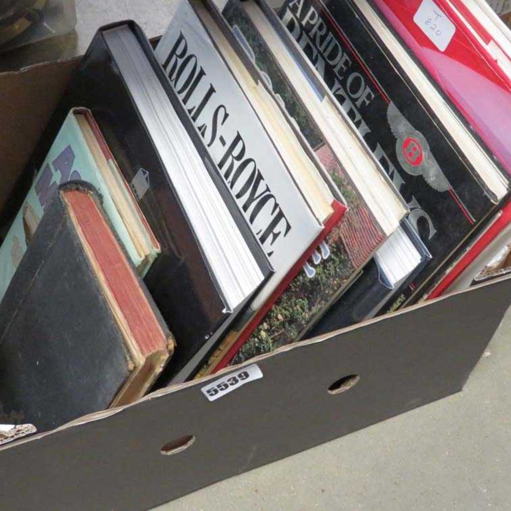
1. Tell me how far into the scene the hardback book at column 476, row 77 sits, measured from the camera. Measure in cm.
107.3 centimeters.
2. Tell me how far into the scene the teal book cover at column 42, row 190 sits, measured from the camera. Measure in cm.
123.8 centimeters.
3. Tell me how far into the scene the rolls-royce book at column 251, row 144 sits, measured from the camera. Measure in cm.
107.5 centimeters.
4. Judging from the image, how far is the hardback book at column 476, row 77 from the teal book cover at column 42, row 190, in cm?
42.5 centimeters.
